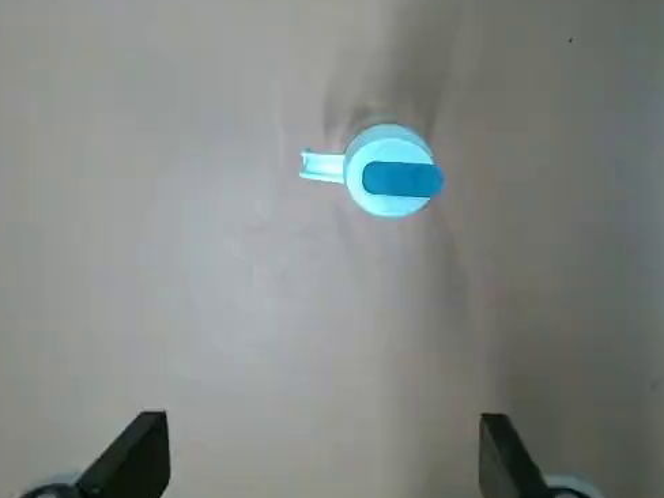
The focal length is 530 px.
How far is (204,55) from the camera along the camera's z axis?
51.4cm

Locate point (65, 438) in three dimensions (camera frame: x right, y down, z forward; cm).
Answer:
(-31.3, 22.4, 63.1)

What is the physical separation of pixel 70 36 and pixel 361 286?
1.239 ft

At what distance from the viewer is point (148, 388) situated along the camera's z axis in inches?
24.00

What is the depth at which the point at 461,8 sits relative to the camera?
0.49 m

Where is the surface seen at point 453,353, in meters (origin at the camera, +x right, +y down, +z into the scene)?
(0.136, 0.116, 0.585)

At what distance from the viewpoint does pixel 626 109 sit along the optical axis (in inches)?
20.12

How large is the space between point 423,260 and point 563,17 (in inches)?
10.76

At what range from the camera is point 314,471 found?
2.068ft

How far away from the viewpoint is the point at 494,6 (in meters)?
0.49

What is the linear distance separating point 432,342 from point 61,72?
0.47 meters

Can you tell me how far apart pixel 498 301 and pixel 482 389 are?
10.8cm

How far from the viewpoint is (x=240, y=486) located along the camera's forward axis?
2.098 feet

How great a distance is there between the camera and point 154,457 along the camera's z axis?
0.14 metres

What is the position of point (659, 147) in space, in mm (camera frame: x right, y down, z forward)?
(333, -103, 519)

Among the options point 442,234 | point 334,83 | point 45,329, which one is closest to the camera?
point 334,83

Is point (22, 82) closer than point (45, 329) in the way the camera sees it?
Yes

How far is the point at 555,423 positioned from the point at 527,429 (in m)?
0.03

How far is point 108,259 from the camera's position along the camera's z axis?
0.57 metres

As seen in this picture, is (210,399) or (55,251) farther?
(210,399)

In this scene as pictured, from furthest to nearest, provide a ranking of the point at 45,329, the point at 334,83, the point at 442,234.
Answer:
1. the point at 45,329
2. the point at 442,234
3. the point at 334,83

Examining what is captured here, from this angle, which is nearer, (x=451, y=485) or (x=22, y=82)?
(x=22, y=82)

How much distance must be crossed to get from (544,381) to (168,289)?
1.423 feet
